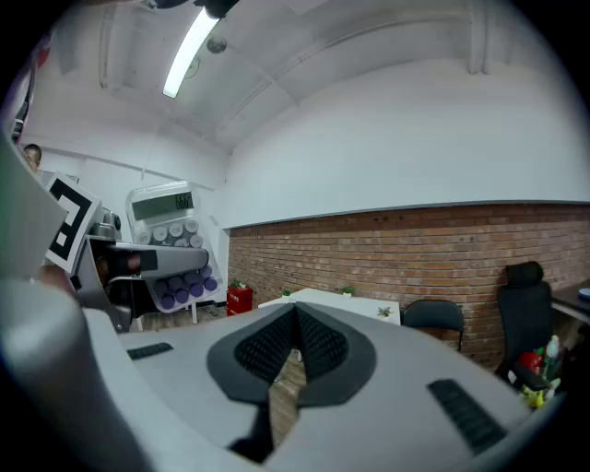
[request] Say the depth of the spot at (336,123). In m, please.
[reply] 1.11 meters
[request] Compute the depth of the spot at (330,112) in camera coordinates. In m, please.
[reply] 1.15 meters
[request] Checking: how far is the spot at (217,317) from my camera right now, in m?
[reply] 1.77 meters
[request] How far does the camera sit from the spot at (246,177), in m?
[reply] 1.93 meters
